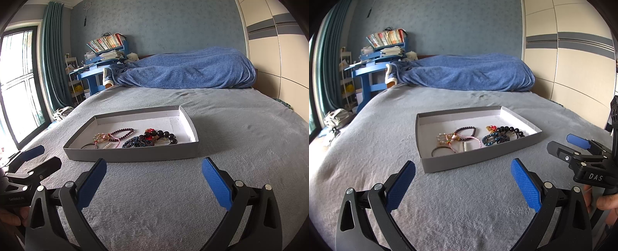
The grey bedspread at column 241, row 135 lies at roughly 24 cm from the camera.
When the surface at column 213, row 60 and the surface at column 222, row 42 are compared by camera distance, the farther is the surface at column 222, row 42.
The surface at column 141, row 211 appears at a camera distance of 13 cm.
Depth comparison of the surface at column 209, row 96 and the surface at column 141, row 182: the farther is the surface at column 209, row 96.
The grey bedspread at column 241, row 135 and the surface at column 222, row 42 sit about 180 cm from each other.
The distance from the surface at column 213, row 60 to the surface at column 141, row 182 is 105 cm.
